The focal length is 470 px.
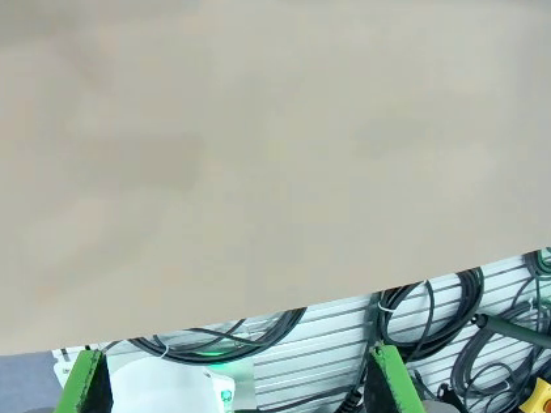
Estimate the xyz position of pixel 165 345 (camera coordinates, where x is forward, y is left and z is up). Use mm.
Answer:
(508, 122, -157)

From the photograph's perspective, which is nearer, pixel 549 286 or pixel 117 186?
pixel 117 186

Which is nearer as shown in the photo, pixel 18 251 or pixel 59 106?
pixel 59 106

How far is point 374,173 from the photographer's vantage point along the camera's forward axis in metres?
0.330

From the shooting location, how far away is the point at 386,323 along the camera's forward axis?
1.943 ft

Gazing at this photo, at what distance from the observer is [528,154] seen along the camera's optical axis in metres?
0.364

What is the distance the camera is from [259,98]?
0.929 feet

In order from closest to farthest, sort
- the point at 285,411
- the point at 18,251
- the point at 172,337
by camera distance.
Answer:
the point at 18,251
the point at 172,337
the point at 285,411

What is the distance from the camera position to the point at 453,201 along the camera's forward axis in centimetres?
36.3

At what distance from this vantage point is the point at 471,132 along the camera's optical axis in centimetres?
33.8

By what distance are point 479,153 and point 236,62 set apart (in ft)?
0.669

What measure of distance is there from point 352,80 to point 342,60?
0.050 feet

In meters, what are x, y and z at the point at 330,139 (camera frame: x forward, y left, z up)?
(0.308, -0.036, 0.044)

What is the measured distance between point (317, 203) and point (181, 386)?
0.303 m

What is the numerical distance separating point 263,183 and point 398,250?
131mm

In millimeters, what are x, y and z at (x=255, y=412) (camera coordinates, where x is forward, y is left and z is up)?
(582, 21, -270)

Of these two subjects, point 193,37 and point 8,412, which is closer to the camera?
point 193,37

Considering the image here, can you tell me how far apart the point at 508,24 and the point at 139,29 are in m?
0.258

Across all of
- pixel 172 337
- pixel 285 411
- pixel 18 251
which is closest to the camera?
pixel 18 251

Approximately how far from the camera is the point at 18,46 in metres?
0.228

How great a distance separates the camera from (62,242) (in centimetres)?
29.0

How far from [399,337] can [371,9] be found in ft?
1.598

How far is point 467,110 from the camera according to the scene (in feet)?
1.074
